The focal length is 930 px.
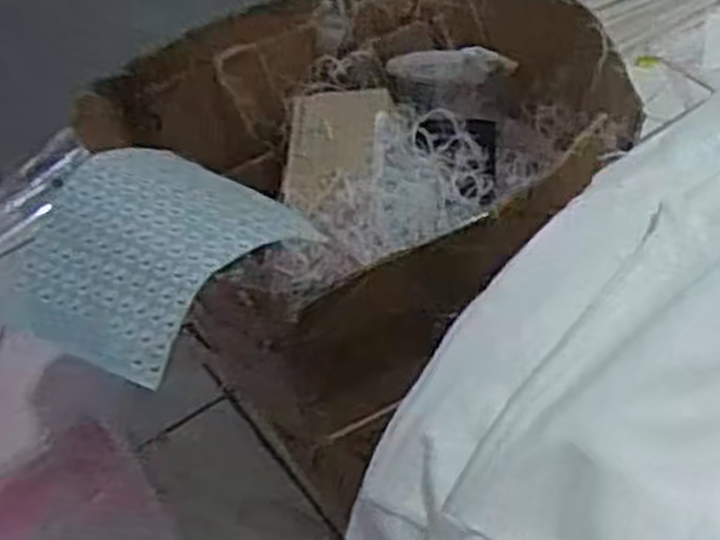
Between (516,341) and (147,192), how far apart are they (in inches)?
10.22

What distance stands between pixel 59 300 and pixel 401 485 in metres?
0.25

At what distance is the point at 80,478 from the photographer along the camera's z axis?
792mm

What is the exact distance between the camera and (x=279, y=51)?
0.74 m

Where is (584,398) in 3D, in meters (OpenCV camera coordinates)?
(0.089, 0.051, 0.357)

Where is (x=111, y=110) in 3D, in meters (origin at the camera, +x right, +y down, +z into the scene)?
(-0.151, -0.100, 0.657)

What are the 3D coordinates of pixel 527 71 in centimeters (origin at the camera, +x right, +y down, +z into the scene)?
(13.0, -14.9, 70.5)

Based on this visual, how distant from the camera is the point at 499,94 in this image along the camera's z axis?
0.76 metres

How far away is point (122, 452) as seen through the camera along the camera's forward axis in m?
0.79

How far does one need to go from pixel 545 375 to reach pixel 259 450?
44.8 cm

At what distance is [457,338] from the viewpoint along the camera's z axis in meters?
0.41

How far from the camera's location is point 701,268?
371 mm

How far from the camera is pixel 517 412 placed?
36.9cm

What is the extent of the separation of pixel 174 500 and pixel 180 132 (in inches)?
10.86

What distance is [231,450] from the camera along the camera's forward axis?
782mm

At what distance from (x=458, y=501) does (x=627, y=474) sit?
0.07m

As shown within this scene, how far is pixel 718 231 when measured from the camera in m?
0.38

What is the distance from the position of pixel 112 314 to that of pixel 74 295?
0.120 feet
